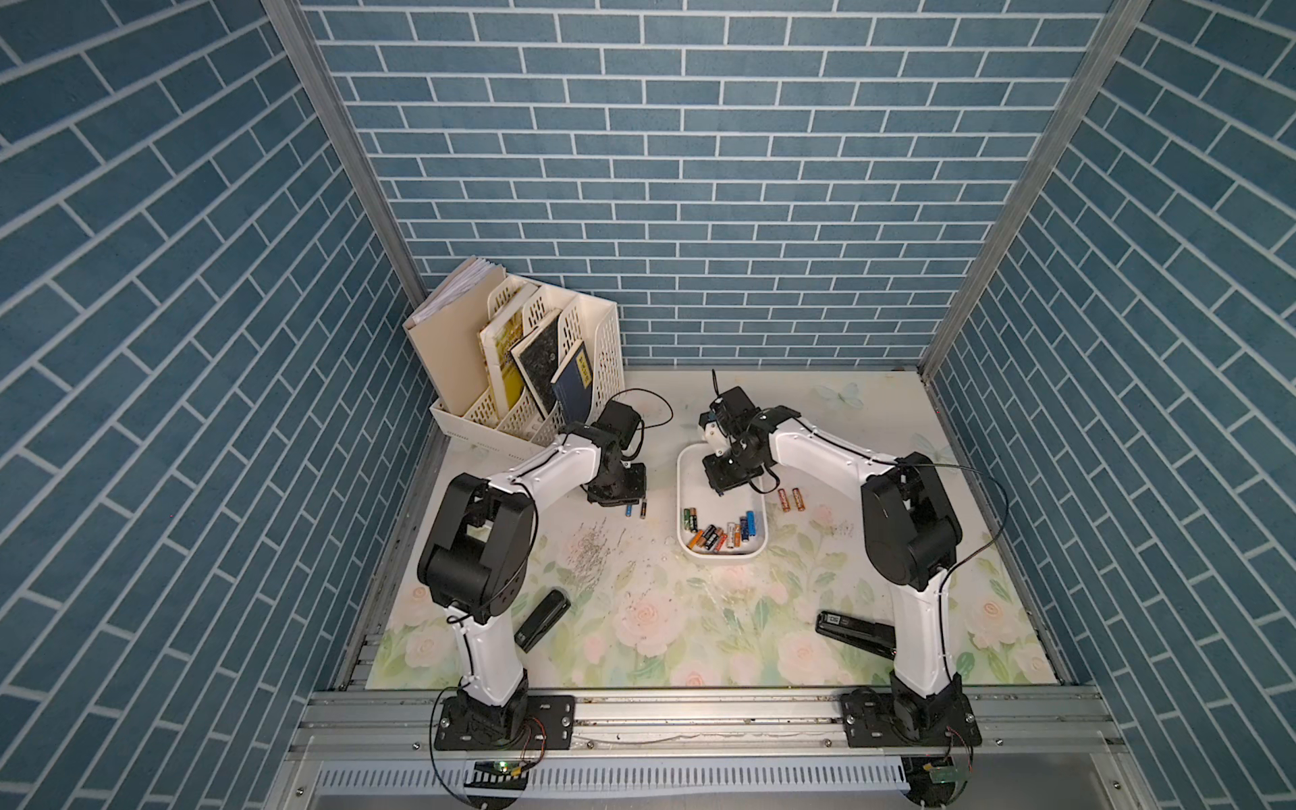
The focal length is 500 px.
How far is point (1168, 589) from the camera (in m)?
0.670
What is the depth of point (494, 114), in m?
0.824
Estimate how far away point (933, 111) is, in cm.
82.5
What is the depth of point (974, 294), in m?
1.089
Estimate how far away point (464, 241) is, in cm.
100.3
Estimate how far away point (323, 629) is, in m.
0.800
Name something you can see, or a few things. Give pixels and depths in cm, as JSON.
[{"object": "white perforated file organizer", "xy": [551, 352], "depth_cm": 101.9}, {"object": "black cover book", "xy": [536, 356], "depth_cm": 99.3}, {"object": "yellow cover book", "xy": [505, 378], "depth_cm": 99.6}, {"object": "dark blue book", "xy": [575, 381], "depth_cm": 104.2}, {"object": "aluminium base rail", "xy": [329, 725], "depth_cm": 76.0}, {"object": "beige paper folder", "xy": [445, 327], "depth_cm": 90.6}]
